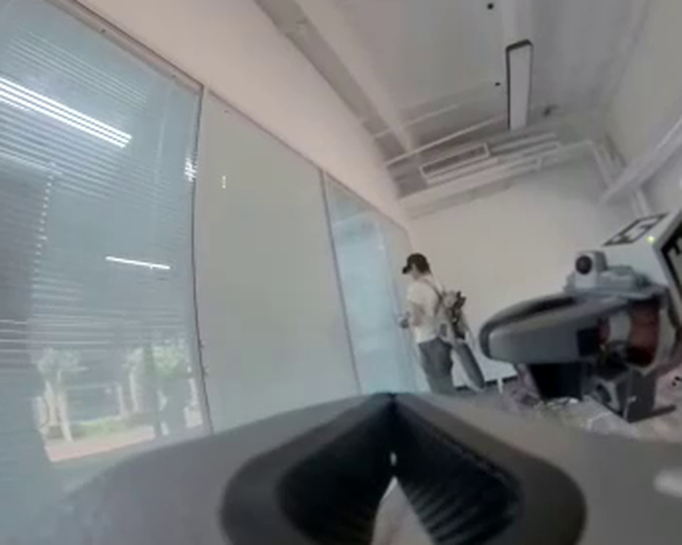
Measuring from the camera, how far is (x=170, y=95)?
3.298 feet

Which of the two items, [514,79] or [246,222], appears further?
[514,79]

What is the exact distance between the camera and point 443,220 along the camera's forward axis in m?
3.52

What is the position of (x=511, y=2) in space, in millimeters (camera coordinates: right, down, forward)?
(1133, -1870, 1381)

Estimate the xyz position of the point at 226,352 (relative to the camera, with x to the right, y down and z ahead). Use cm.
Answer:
(-41.3, 28.9, 104.4)

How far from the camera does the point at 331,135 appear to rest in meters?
2.21

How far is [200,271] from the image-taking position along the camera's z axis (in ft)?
3.36

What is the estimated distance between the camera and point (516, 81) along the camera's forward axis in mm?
1732

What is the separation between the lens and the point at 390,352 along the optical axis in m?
2.30

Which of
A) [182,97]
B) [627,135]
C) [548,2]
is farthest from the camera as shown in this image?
[627,135]

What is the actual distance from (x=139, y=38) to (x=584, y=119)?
13.675ft

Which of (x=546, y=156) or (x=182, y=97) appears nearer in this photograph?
(x=182, y=97)

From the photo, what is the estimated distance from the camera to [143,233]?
2.834 feet

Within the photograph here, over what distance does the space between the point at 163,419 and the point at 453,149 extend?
3671 mm

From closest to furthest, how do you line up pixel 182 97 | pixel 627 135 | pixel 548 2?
pixel 182 97
pixel 548 2
pixel 627 135

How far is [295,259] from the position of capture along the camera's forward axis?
154.0cm

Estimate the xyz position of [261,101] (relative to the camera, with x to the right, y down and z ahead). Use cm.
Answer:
(-46.4, -95.1, 151.3)

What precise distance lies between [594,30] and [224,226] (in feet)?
10.50

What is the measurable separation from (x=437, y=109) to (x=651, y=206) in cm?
262.5

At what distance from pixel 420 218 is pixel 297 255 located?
98.12 inches

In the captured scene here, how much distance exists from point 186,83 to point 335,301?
135.3 centimetres

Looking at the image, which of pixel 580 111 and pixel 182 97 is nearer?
pixel 182 97

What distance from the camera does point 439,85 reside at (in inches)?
94.35
